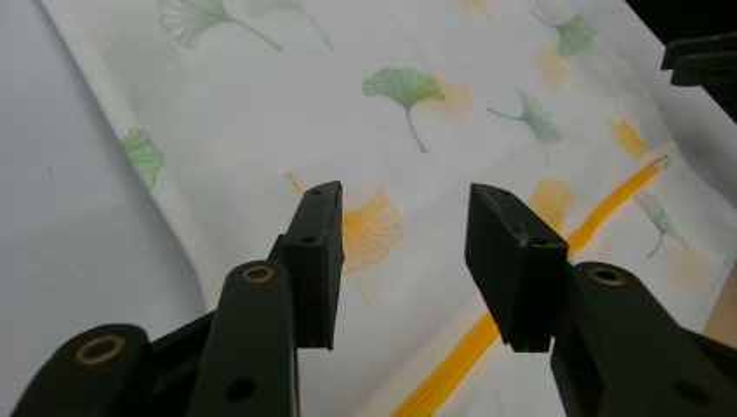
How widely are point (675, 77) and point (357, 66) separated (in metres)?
0.278

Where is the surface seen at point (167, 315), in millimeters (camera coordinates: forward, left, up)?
(142, 76, -40)

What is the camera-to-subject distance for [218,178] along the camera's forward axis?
16.8 cm

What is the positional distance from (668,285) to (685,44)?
20.8 cm

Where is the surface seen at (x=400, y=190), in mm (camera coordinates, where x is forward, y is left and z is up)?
(204, -17, 10)

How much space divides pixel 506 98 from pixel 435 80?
0.060m

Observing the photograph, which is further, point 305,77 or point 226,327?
point 305,77

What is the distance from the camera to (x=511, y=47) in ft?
0.994

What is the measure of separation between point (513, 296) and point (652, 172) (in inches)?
12.23

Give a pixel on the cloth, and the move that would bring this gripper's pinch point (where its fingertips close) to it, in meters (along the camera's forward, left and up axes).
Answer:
[418,112], offset (0.121, -0.020, 0.061)

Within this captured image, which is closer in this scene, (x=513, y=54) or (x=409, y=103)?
(x=409, y=103)

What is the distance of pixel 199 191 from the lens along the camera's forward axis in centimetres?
16.3

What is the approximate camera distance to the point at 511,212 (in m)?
0.087

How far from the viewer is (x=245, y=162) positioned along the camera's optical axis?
0.177 metres

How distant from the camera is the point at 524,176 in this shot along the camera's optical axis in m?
0.245

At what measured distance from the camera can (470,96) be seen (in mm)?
257

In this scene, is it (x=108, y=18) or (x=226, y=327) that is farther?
(x=108, y=18)

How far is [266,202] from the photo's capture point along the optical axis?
17.2 centimetres
